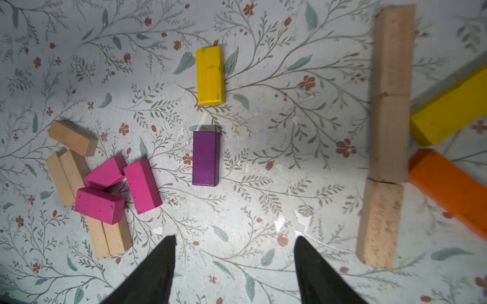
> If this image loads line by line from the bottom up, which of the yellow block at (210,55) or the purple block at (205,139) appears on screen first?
the purple block
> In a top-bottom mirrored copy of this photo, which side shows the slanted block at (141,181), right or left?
left
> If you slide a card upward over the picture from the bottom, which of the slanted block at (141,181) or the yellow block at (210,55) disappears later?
the yellow block
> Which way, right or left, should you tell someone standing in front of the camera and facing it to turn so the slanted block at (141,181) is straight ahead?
right
